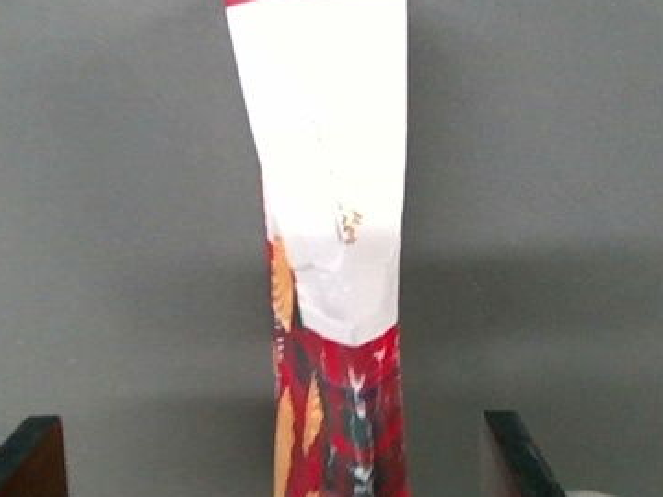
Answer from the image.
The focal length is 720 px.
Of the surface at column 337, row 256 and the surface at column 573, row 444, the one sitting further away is the surface at column 573, row 444.
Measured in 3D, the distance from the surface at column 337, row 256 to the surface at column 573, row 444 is 17.4 cm.
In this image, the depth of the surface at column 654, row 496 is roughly 28.8 cm.
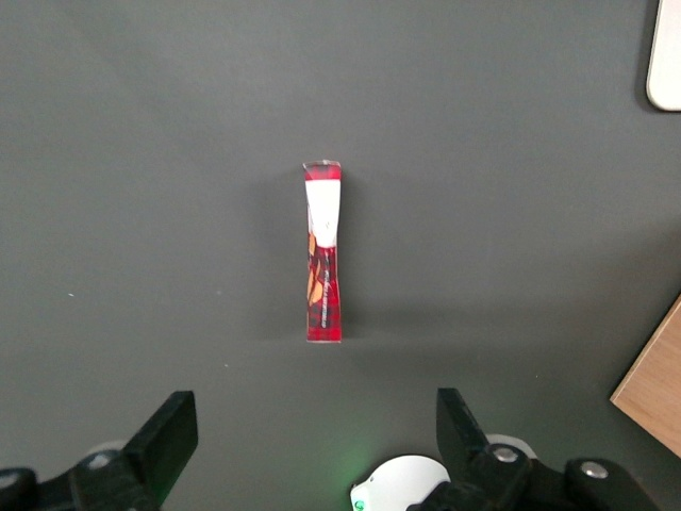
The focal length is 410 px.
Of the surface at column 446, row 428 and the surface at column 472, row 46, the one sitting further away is the surface at column 472, row 46.
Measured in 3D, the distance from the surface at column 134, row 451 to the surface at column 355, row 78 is 51.1 cm.
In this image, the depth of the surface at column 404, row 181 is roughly 55.8 cm.
